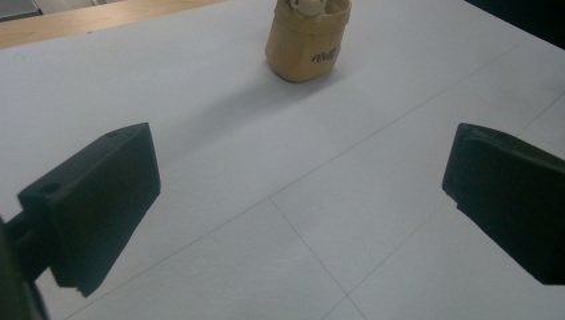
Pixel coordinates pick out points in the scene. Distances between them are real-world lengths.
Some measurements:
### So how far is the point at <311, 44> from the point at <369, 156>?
Approximately 12.7 cm

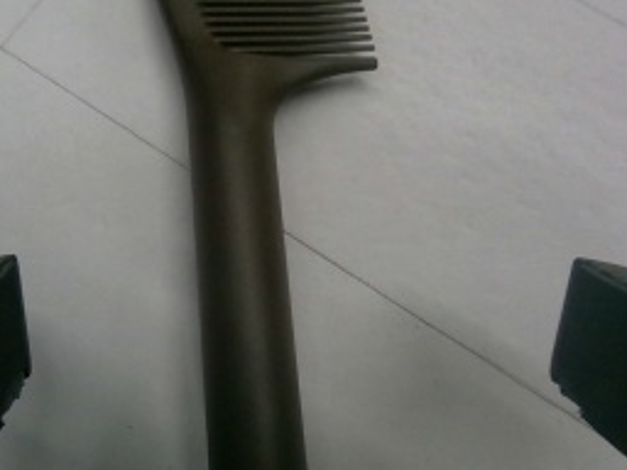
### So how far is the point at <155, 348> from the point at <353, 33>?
Approximately 8.9 cm

